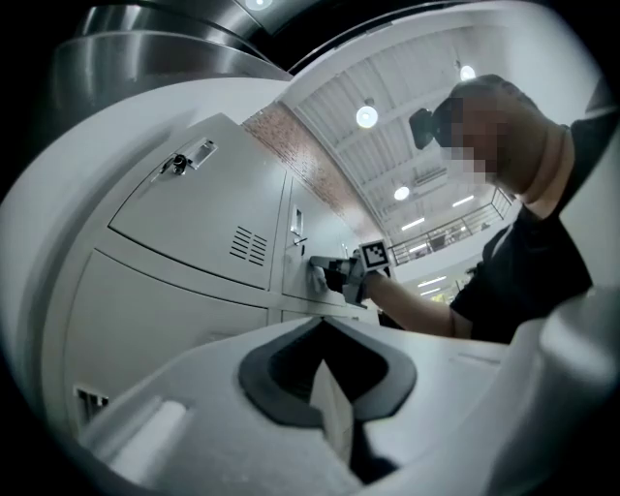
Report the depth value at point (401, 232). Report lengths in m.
6.249 meters.
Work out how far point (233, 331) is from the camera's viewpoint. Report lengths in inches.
6.7 inches.
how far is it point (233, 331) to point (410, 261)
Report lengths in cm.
505.3 centimeters.
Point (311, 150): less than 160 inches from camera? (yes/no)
Yes.
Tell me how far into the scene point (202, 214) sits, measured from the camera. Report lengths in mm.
198 millimeters.
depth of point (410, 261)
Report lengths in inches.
160.4 inches.
